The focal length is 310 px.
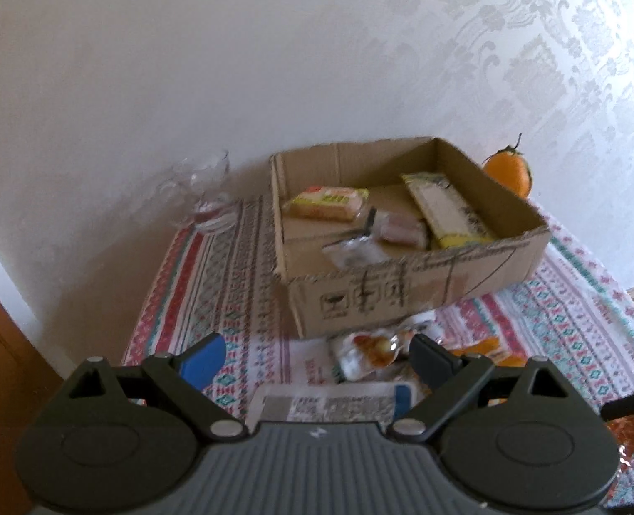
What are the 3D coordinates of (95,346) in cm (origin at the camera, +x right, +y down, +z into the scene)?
(-58.2, 23.1, 63.1)

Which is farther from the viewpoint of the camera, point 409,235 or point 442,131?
point 442,131

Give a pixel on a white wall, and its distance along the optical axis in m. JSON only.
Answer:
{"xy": [196, 89], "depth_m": 0.350}

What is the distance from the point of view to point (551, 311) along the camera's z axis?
0.236m

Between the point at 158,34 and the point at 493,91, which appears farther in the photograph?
the point at 493,91

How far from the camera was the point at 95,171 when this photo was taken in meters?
0.390

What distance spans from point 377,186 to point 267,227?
0.172 meters

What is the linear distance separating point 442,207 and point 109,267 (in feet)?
1.883

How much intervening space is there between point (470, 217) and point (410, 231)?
0.261ft

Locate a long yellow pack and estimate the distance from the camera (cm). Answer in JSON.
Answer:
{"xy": [450, 213], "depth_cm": 32.9}

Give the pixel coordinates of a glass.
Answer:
(209, 193)

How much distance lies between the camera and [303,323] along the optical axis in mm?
234

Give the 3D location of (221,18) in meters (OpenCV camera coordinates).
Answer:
(-0.122, -0.309, 0.296)

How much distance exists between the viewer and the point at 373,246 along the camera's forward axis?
307mm

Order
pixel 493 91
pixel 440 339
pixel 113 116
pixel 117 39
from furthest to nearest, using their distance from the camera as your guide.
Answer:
pixel 493 91 > pixel 113 116 > pixel 117 39 > pixel 440 339

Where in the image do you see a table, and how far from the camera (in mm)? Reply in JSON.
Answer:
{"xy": [571, 317], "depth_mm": 226}

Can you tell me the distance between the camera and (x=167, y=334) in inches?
10.47

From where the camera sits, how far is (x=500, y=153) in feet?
1.258

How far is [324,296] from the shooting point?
0.718 ft

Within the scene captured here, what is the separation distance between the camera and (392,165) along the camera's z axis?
42.8cm

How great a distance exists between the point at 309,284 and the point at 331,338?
6.7cm

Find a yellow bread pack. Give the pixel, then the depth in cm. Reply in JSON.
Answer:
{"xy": [328, 203], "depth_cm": 35.7}

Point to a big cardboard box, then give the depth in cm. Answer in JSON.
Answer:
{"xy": [404, 292], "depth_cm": 23.1}
